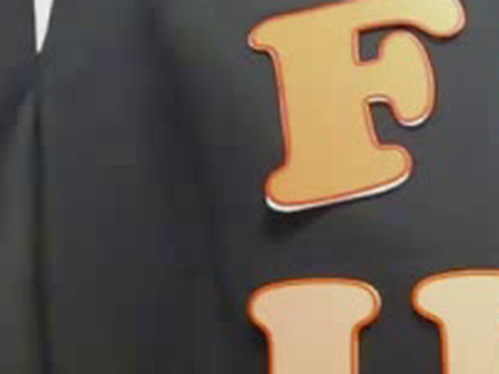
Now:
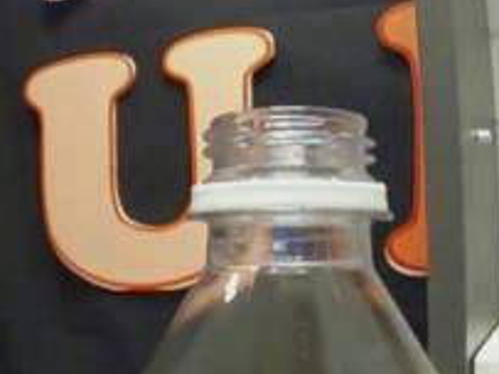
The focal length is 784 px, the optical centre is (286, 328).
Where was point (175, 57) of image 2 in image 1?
[426, 295]
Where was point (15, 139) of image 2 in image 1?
[233, 354]
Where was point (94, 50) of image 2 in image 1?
[332, 275]
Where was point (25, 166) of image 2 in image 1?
out of view
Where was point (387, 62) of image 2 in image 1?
out of view
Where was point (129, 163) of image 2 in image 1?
out of view
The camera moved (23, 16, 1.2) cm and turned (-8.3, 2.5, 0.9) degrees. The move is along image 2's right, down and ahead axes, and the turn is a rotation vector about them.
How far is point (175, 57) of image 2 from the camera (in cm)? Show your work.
Match in image 1: (426, 295)
Lens distortion: too large to triangulate
Depth by eye ≈ 79.3 cm
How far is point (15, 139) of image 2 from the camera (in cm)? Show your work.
Match in image 1: (233, 354)
Lens distortion: too large to triangulate
Depth by eye ≈ 87.3 cm
